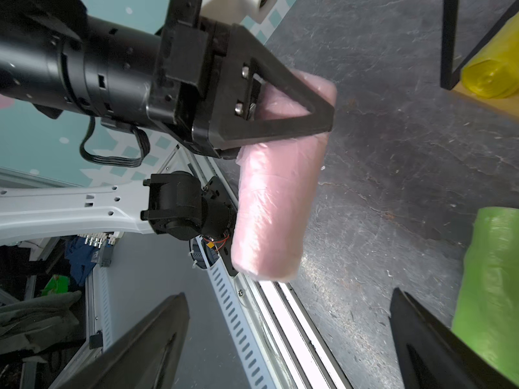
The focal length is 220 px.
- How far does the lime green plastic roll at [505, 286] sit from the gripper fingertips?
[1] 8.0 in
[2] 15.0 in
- 1
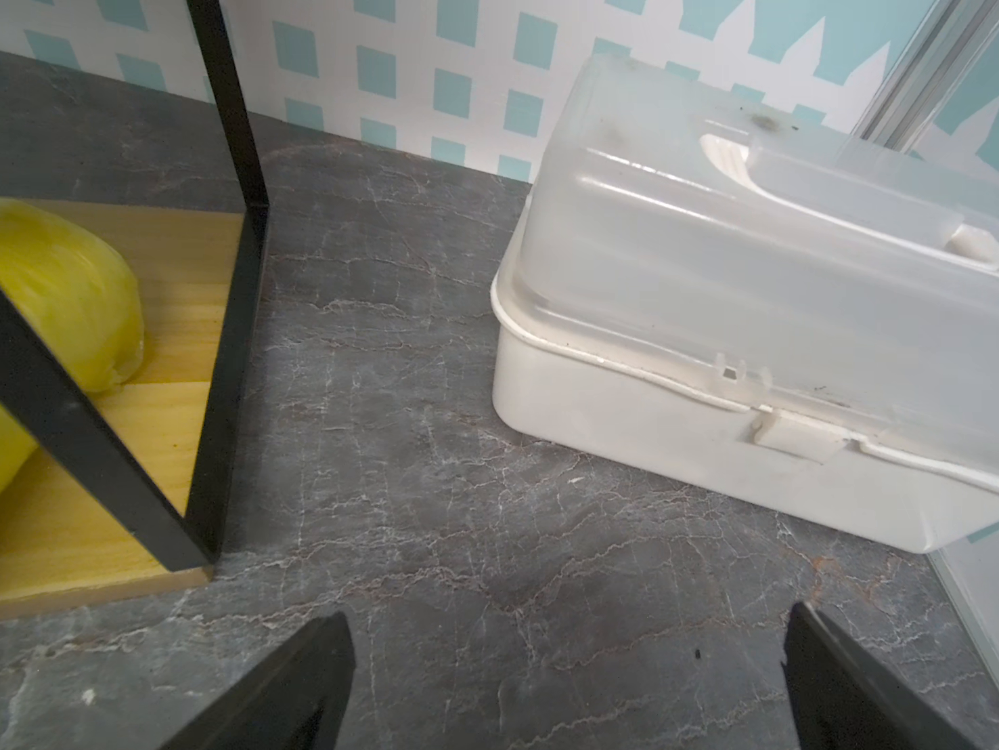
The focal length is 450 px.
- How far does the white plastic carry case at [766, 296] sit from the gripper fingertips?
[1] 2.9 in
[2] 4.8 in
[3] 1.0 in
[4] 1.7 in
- 2
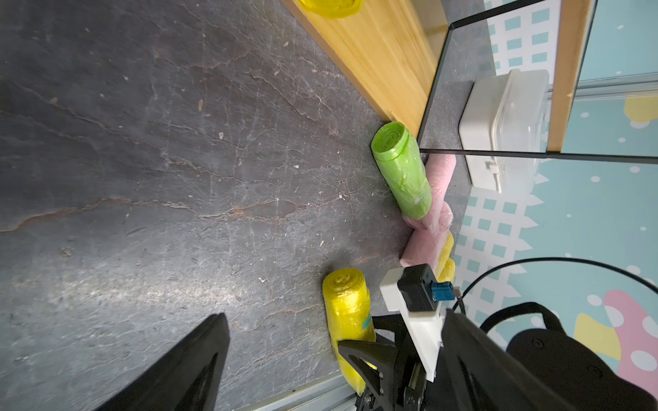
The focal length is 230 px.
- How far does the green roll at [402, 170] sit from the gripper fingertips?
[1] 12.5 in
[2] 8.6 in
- 2
